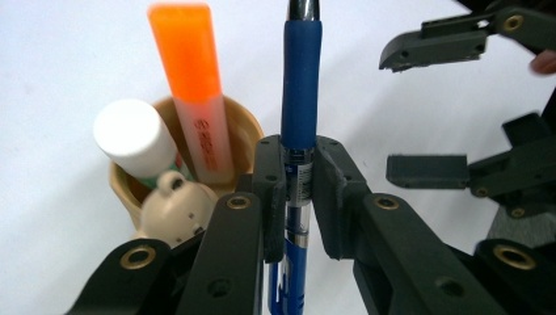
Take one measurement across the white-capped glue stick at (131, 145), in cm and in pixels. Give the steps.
Real span ≈ 2.5 cm
Edges: (112, 160), (163, 122)
Span in pixels = sqrt((163 - 112)^2 + (160 - 122)^2) = 64 px
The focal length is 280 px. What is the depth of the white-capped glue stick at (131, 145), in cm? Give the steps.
Depth = focal length * real span / span in pixels = 280 * 2.5 / 64 = 10.9 cm
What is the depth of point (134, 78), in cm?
23.5
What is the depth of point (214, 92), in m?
0.14
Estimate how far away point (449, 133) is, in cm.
28.0
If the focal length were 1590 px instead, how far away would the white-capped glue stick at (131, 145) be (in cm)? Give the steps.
Depth = focal length * real span / span in pixels = 1590 * 2.5 / 64 = 62.1 cm
